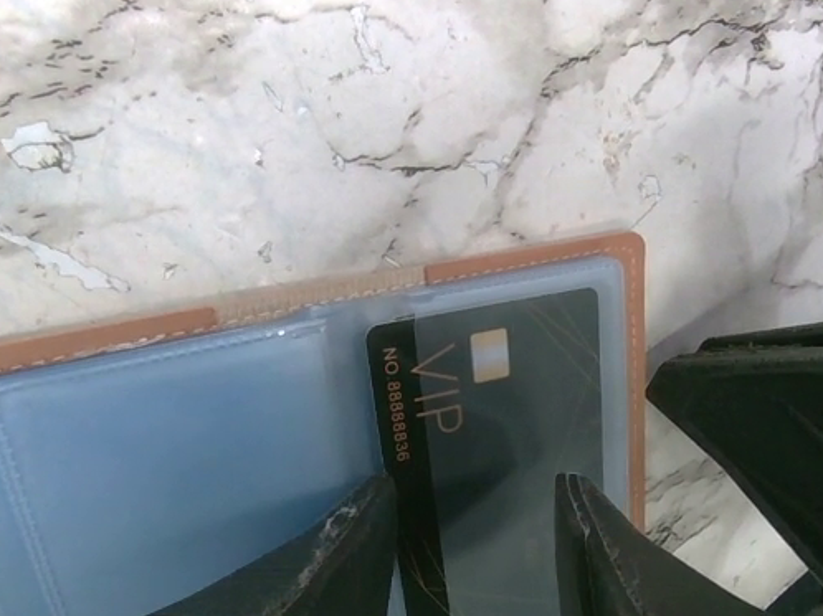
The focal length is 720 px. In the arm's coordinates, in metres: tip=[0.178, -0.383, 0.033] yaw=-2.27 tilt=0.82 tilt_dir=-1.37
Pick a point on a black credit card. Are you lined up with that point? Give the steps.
Black credit card: pixel (485, 374)
Where the gripper would land if lowered vertically: (452, 473)
Error right in the picture ~ 0.009 m
Error up in the picture ~ 0.022 m
Picture right, in the arm's axes = (cos(yaw), sin(yaw)) = (cos(-2.27), sin(-2.27)) = (-0.644, -0.765)
Picture up, in the arm's axes = (-sin(yaw), cos(yaw)) = (0.765, -0.644)
Move = error right * picture right + error up * picture up = 0.009 * (-0.644, -0.765) + 0.022 * (0.765, -0.644) = (0.011, -0.021) m
Goal = tip + move = (0.178, -0.383) + (0.011, -0.021) = (0.189, -0.404) m
Distance to move = sqrt(0.011**2 + (-0.021)**2) = 0.024 m
Lined up (within 0.02 m)? 0.024 >= 0.02, so no
